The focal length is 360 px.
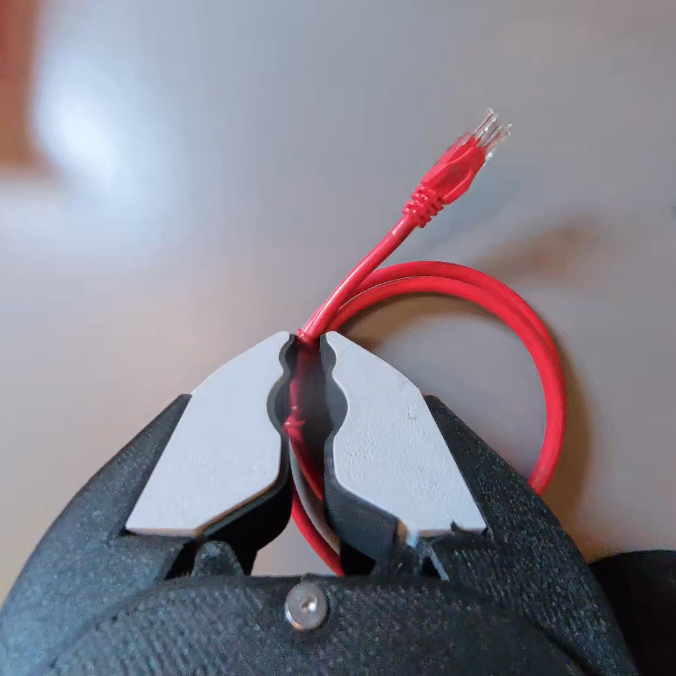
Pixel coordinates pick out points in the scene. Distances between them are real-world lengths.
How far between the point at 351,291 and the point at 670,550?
0.159 m

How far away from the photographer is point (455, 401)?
0.153 meters

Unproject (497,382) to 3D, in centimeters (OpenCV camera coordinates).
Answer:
(6.5, 2.0, 15.3)

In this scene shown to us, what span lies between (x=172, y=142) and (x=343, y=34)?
0.289 ft

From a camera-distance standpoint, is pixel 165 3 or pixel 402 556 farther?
pixel 165 3

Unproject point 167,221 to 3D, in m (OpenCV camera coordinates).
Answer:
(-0.079, -0.053, 0.162)

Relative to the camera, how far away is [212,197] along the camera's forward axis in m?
0.162

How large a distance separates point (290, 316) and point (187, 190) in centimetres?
7.6

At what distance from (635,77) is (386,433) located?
0.180 metres

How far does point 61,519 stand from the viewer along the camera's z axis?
58mm

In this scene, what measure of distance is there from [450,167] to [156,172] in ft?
0.420

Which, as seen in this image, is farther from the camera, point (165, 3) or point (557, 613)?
point (165, 3)

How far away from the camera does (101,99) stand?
0.167 meters

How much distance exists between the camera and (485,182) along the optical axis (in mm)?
159

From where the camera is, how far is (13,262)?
16.3 centimetres

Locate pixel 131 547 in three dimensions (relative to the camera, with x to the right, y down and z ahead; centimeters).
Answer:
(-3.5, 3.6, 5.5)

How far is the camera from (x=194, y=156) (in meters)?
0.164

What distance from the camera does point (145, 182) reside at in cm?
16.4

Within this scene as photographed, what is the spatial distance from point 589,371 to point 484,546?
0.120m

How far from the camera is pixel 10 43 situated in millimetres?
171

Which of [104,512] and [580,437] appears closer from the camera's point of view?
[104,512]
